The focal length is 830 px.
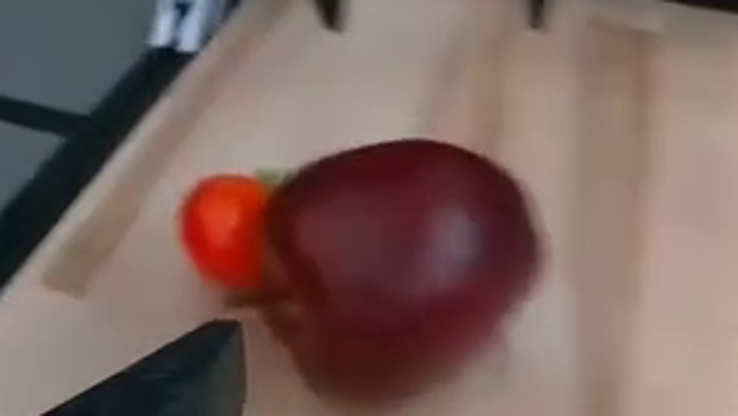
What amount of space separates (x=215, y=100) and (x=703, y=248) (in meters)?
0.189

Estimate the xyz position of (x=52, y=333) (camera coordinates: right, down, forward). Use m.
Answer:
(-0.091, 0.036, 0.248)

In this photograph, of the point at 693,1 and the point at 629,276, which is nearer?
the point at 629,276

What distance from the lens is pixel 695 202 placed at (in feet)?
0.944

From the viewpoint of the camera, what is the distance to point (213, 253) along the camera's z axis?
0.792ft

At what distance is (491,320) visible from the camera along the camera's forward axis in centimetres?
20.9

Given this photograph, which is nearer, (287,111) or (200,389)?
(200,389)

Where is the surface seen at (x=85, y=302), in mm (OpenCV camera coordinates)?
(-84, 28, 256)

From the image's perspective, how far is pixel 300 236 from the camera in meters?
0.199

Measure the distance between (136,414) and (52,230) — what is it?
0.704 ft

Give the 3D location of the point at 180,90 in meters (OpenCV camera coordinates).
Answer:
(-0.073, -0.046, 0.333)

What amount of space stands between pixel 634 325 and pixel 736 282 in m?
0.042

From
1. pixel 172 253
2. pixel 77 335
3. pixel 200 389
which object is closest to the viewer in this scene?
pixel 200 389

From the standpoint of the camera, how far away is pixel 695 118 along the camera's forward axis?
324 mm

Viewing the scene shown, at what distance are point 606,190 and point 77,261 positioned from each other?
0.179 meters

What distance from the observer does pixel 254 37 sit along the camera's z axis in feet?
1.187

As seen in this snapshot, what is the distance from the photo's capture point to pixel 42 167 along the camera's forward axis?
0.981 ft

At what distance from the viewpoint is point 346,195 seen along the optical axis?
200 mm

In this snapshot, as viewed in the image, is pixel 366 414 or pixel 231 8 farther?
pixel 231 8

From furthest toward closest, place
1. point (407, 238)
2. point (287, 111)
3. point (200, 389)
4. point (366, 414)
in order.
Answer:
point (287, 111), point (366, 414), point (407, 238), point (200, 389)

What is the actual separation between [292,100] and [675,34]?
0.581 feet

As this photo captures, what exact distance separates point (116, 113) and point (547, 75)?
6.78 inches

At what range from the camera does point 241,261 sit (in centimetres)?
24.2
